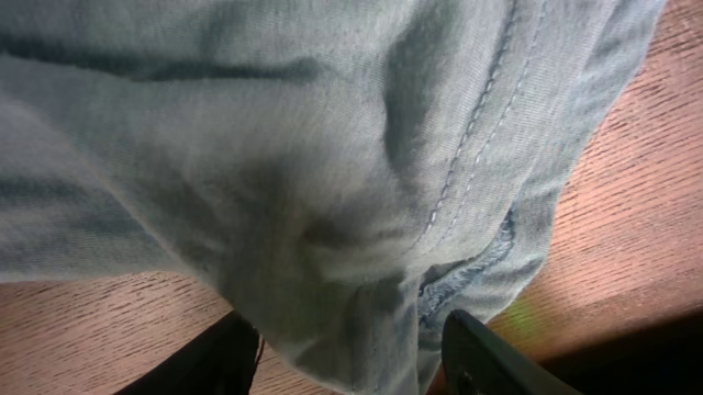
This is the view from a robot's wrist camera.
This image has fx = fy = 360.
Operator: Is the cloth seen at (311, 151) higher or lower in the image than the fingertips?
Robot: higher
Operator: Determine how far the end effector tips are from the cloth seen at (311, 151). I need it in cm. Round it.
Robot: 5
